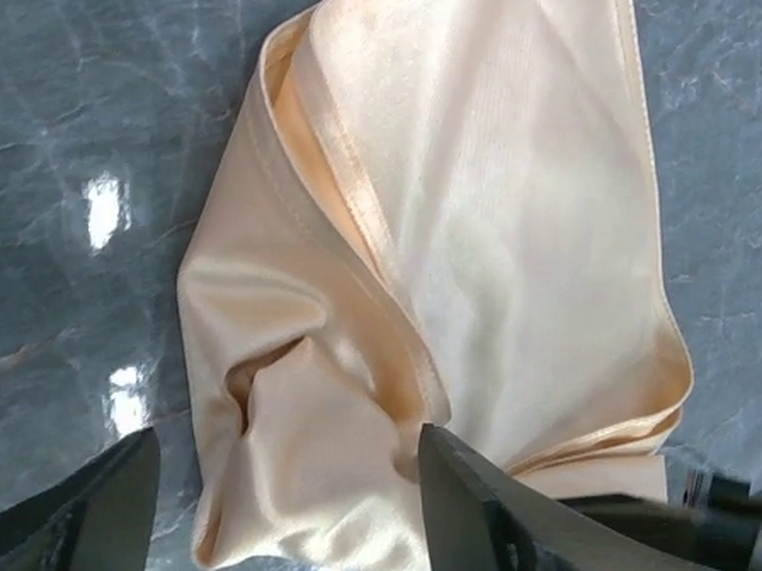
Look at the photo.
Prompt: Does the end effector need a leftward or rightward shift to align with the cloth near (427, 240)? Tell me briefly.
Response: Confirmed: right.

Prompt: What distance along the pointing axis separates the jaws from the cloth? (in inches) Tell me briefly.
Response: That'd be 3.4 inches.

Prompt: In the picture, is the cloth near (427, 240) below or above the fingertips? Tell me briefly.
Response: In the picture, the cloth near (427, 240) is above the fingertips.

